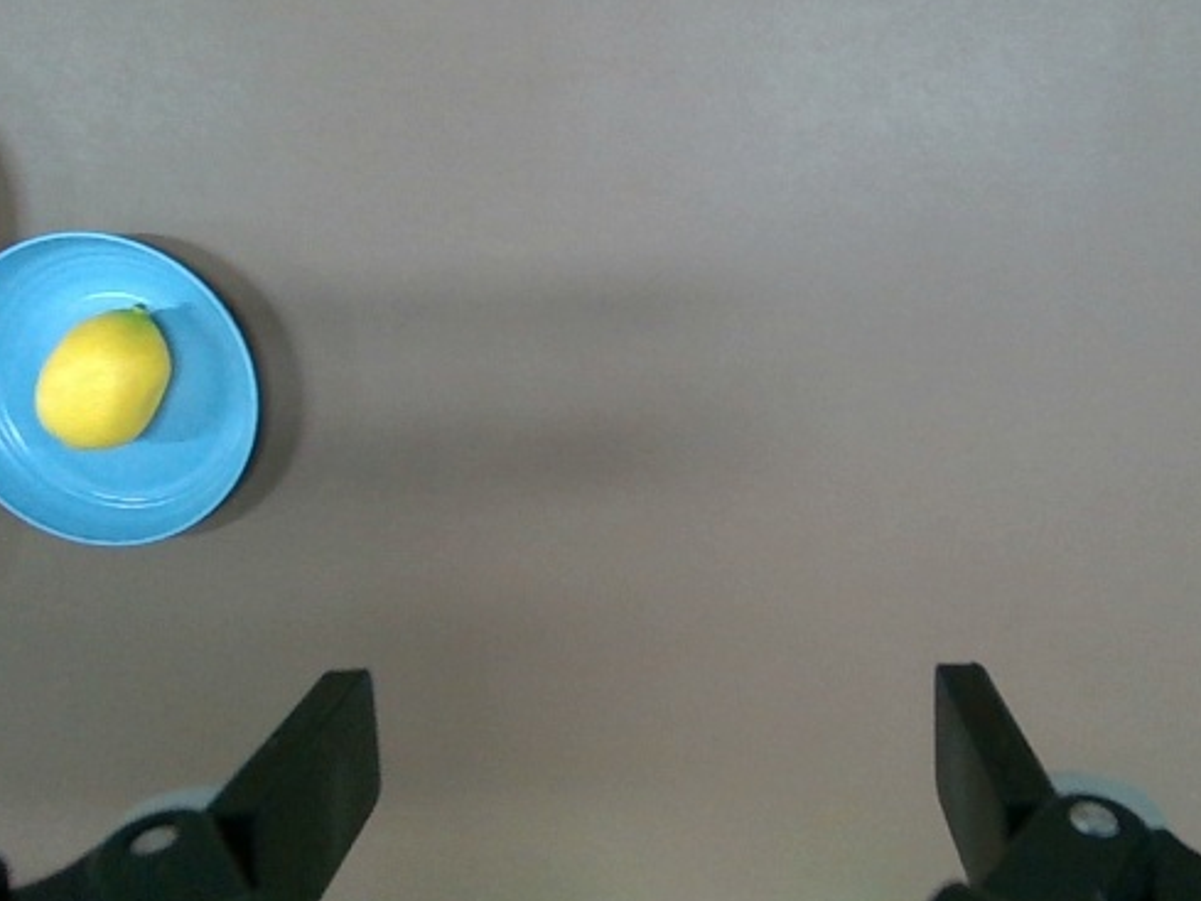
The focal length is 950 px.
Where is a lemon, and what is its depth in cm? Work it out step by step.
Position in the image: (106, 371)
Edge pixels: (76, 328), (132, 440)
Span in the image = √((132 - 76)² + (440 - 328)²) = 125 px
Real span ≈ 7.2 cm
Distance from the camera = focal length · real span / span in the image = 950 · 7.2 / 125 = 54.7 cm
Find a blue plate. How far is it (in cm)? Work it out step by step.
Position in the image: (133, 494)
Edge pixels: (98, 234), (98, 543)
Span in the image = 543 - 234 = 309 px
Real span ≈ 19.7 cm
Distance from the camera = focal length · real span / span in the image = 950 · 19.7 / 309 = 60.6 cm
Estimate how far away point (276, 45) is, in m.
0.568
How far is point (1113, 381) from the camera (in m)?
0.594
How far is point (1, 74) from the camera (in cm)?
57.3
